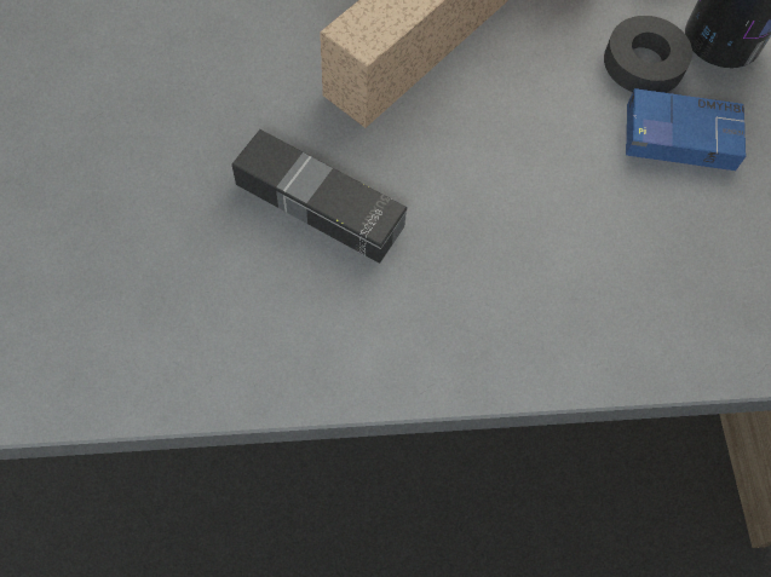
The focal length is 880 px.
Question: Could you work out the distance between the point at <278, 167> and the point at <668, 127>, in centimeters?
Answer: 30

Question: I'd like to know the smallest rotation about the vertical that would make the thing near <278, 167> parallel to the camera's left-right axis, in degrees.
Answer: 31

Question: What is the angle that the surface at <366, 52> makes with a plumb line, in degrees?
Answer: 90

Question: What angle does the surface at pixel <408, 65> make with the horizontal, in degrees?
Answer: 90

